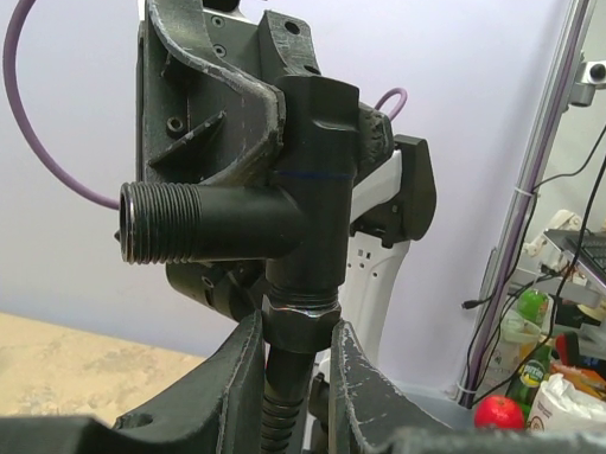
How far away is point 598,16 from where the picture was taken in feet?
2.420

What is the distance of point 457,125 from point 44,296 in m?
0.857

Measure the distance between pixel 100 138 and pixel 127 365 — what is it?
1.354 feet

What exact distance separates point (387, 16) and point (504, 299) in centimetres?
53.4

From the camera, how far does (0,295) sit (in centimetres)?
94.7

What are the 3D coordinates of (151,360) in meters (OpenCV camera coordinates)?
(-0.268, 0.238, 0.817)

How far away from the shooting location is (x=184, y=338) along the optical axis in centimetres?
91.8

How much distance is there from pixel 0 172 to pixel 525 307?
1.085 m

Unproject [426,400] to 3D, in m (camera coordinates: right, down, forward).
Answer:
(0.233, 0.327, 0.845)

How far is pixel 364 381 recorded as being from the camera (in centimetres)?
9.1

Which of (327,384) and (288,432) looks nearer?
(288,432)

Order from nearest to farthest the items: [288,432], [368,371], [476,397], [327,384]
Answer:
[368,371], [288,432], [327,384], [476,397]

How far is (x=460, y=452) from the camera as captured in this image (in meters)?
0.031

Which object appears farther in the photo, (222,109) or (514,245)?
(514,245)

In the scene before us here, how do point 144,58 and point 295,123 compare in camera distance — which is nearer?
point 295,123

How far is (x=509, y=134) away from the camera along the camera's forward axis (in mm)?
788

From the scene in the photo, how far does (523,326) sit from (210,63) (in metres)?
0.891

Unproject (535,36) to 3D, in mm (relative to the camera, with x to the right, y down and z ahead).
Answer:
(384, -315, 757)

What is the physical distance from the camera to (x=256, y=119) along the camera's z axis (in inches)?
4.74

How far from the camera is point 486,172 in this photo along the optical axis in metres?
0.804

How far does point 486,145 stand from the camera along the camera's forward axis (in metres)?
0.796

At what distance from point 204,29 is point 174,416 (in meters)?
0.156

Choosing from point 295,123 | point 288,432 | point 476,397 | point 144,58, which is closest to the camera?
point 295,123
